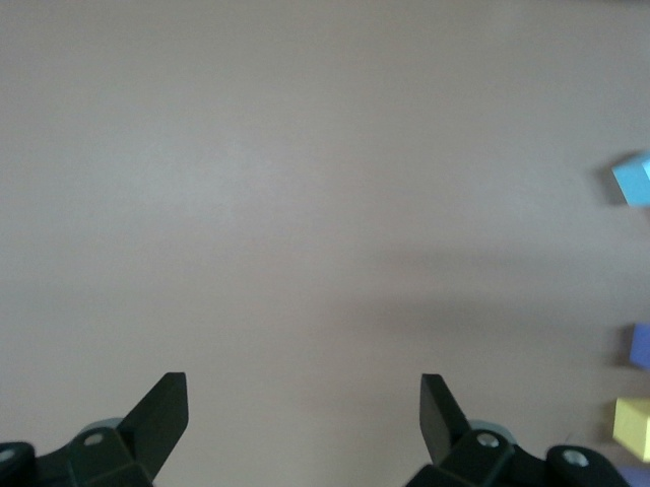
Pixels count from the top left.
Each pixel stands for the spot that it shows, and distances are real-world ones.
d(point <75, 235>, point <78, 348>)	177 millimeters
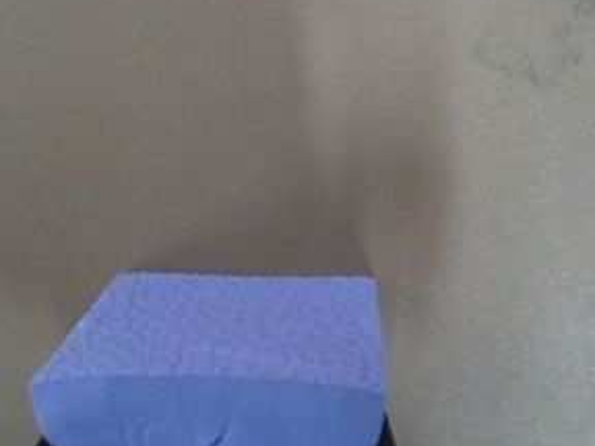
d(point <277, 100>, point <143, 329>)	59 millimeters
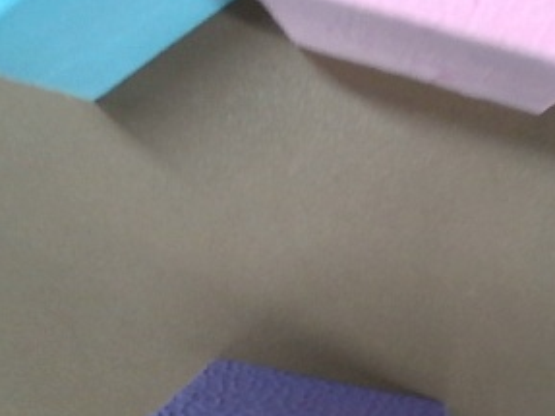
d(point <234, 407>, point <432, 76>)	82 millimeters
